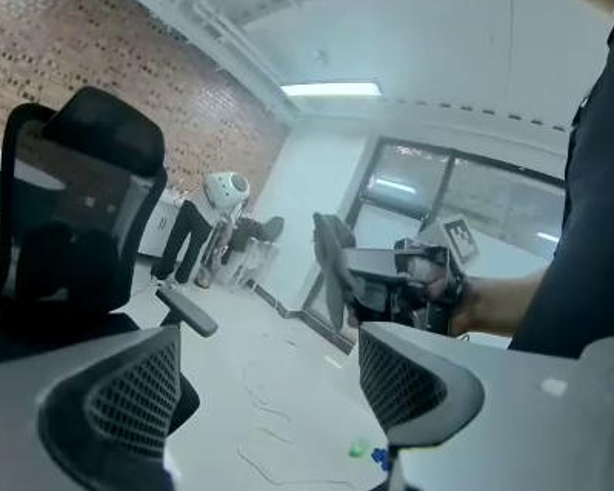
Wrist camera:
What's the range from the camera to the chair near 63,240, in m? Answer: 0.435 metres
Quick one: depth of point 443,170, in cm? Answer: 252.0 centimetres
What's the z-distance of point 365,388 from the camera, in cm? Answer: 9.1 centimetres
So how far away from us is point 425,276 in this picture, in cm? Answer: 23.6 centimetres
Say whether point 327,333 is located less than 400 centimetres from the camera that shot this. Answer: yes
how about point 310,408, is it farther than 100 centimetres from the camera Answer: yes
